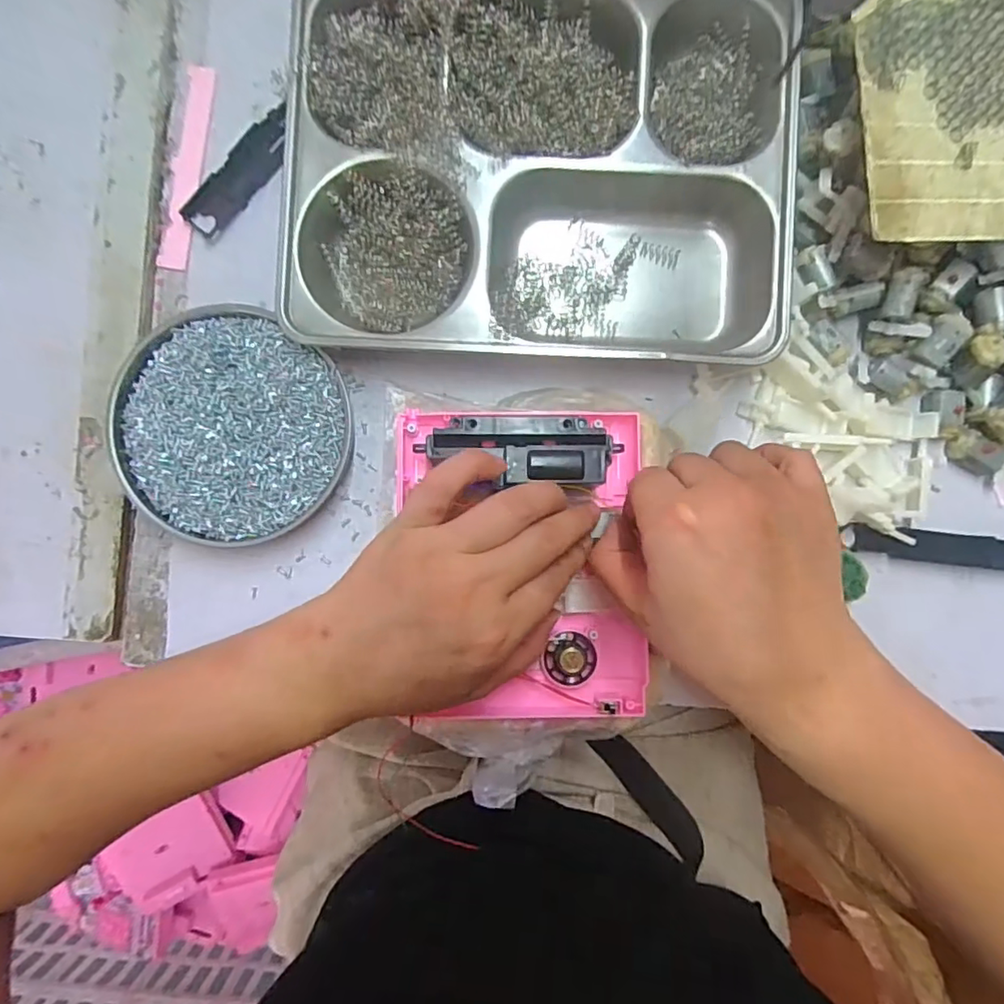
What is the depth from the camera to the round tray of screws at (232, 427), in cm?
33.2
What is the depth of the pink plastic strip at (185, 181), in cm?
34.9
